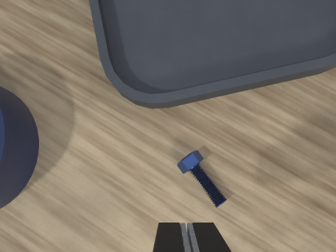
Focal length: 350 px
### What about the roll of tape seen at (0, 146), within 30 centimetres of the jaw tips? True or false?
True.

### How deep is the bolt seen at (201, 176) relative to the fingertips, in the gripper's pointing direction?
Approx. 8.4 centimetres.

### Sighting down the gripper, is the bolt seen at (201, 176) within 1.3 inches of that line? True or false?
True.

